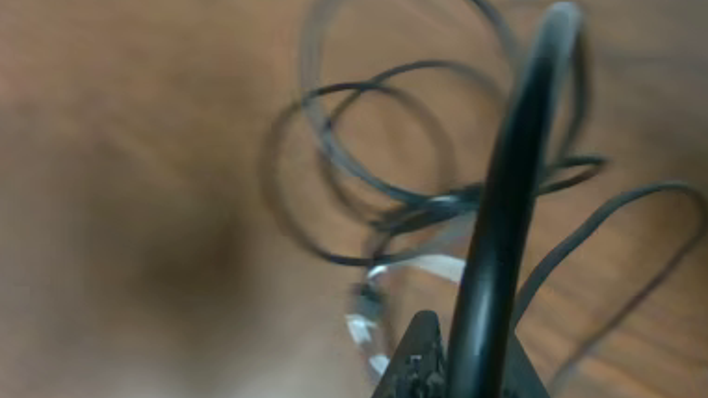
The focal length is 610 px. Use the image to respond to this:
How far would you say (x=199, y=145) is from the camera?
48.3 cm

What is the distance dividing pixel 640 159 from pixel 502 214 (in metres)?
0.44

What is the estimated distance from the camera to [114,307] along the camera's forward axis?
45.6 cm

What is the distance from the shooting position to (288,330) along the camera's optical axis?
0.44m

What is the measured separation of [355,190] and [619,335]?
22.4 centimetres

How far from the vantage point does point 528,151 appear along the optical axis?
0.249 ft

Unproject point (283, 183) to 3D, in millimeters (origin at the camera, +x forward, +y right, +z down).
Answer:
(472, -51, -13)

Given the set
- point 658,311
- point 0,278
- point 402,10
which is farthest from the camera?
point 402,10

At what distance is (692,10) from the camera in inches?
19.39

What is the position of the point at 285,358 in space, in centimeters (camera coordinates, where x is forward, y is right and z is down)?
(44.0, -4.5, 11.0)

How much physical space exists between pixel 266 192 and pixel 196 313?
0.10 meters

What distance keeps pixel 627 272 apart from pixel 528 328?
0.290 ft

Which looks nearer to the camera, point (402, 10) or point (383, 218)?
point (383, 218)

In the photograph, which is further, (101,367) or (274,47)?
(274,47)

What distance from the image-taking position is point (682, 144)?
461 mm

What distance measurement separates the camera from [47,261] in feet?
1.53

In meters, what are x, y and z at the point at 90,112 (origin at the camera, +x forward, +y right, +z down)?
(0.495, -0.201, -0.068)

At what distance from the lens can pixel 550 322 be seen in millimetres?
433

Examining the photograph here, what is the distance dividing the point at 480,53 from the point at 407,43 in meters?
0.06

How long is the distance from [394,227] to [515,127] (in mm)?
382

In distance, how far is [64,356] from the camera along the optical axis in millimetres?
449

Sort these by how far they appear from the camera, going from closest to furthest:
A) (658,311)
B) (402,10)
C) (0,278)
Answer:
(658,311), (0,278), (402,10)

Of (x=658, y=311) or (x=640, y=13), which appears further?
(x=640, y=13)
